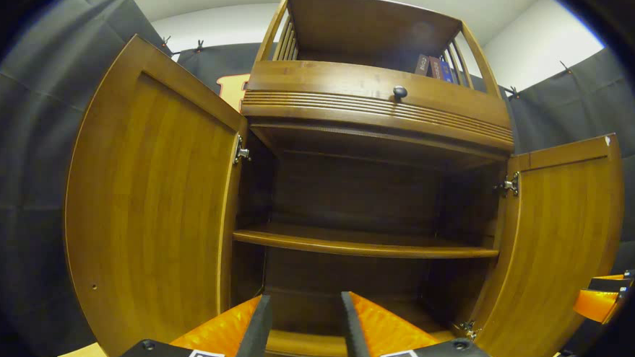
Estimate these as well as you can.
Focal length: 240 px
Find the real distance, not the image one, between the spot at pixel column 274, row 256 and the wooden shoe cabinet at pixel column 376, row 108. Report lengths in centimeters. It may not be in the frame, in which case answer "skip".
56.3
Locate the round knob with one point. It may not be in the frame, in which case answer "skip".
column 399, row 93
